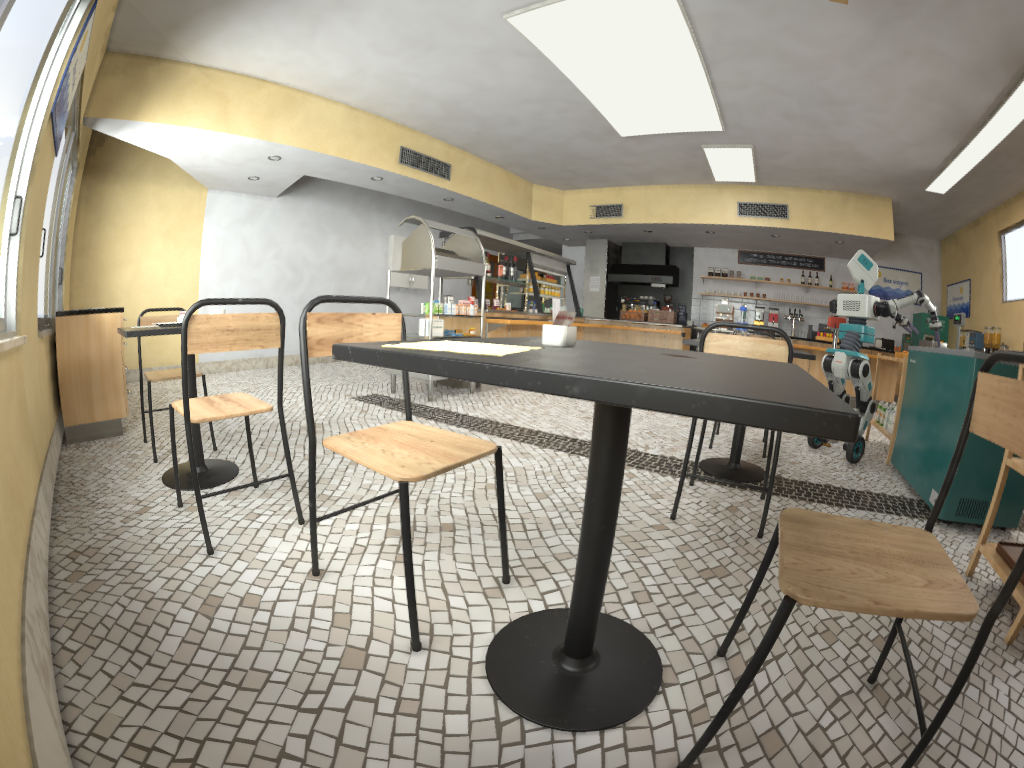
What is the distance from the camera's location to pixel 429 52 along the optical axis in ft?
9.028

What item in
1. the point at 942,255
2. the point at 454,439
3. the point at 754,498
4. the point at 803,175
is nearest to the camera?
the point at 454,439

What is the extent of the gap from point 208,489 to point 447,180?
15.438 feet

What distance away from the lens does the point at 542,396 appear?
4303 millimetres

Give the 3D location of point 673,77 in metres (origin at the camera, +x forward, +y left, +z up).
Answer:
(2.789, -1.404, 2.665)

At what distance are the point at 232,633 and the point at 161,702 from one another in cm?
29.9

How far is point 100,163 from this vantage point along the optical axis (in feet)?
8.883

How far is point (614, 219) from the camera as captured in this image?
20.995ft

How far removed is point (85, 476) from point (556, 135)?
547.3 centimetres

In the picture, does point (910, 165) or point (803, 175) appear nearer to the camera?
point (910, 165)

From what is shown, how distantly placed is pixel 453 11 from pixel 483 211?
13.126 ft

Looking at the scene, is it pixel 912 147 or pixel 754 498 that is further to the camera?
pixel 912 147

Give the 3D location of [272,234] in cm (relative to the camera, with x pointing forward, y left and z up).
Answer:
(501.7, 338.2, 211.1)

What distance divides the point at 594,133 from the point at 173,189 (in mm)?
5284

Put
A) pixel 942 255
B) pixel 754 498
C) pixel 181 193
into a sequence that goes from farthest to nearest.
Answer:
pixel 942 255 → pixel 181 193 → pixel 754 498

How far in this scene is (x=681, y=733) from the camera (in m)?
0.607

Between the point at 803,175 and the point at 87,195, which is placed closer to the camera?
the point at 87,195

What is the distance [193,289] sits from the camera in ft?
13.759

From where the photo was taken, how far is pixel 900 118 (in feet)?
7.042

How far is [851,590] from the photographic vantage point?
0.417 metres

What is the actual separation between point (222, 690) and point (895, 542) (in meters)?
1.408

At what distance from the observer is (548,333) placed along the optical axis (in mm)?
778

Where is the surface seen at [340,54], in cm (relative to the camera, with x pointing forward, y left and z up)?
(262.7, 147.8, 283.9)
